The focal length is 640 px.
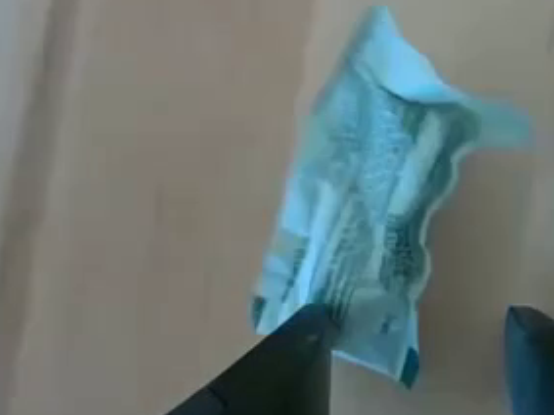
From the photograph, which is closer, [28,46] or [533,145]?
[533,145]

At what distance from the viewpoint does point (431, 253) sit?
112 mm

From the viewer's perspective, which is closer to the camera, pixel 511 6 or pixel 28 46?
pixel 511 6

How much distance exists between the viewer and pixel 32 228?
131mm

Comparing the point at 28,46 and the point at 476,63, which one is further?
the point at 28,46

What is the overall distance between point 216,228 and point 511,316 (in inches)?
2.21

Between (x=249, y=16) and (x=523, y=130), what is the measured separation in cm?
5.5

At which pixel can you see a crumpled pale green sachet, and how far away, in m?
[372, 231], 0.110 m

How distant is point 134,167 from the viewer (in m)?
0.127

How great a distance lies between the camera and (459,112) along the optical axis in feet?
0.354

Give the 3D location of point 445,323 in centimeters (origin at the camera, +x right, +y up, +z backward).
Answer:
(3.0, -2.1, -11.1)

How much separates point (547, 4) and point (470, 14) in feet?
0.045

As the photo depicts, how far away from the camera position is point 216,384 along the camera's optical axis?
0.076 meters

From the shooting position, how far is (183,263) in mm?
123

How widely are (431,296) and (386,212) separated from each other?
0.058ft

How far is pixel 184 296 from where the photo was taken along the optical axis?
12.3 cm

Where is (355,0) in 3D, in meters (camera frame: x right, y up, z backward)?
(0.015, 0.038, -0.118)

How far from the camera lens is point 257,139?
0.121m
